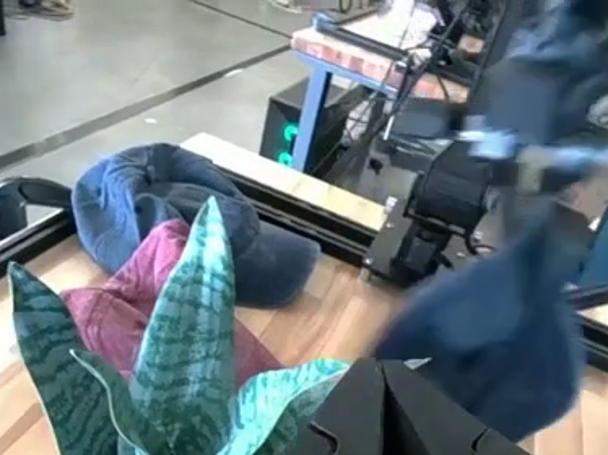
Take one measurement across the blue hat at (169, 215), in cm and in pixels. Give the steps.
Actual span ~ 27.1 cm
Edge pixels: (74, 192), (319, 251)
Span in the image = sqrt((319 - 74)**2 + (251 - 192)**2) = 252 px
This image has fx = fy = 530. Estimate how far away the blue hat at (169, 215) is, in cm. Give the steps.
Depth = focal length * actual span / span in the image = 530 * 27.1 / 252 = 57.0 cm
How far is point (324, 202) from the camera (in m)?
0.790
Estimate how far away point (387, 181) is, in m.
2.594
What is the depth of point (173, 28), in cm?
430.1
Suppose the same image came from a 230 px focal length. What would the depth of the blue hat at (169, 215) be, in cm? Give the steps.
Depth = focal length * actual span / span in the image = 230 * 27.1 / 252 = 24.7 cm
